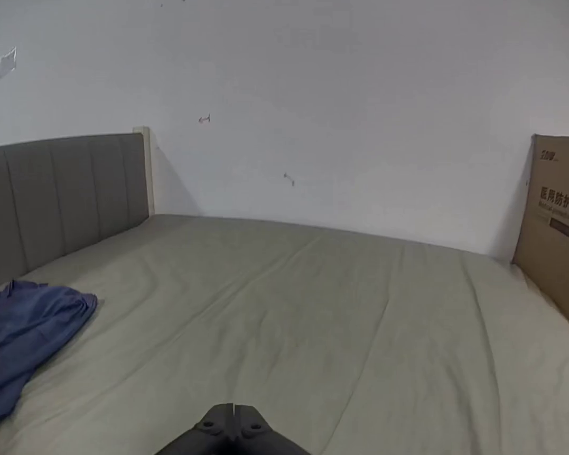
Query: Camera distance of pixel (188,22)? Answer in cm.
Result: Estimated at 101.4 cm.
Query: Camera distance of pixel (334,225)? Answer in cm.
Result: Estimated at 112.4 cm.
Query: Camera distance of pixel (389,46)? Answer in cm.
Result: Estimated at 92.7 cm.
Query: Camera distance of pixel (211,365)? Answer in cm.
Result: Estimated at 36.2 cm.
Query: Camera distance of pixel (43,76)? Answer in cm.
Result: Estimated at 116.6 cm.
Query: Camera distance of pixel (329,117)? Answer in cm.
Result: Estimated at 103.5 cm.
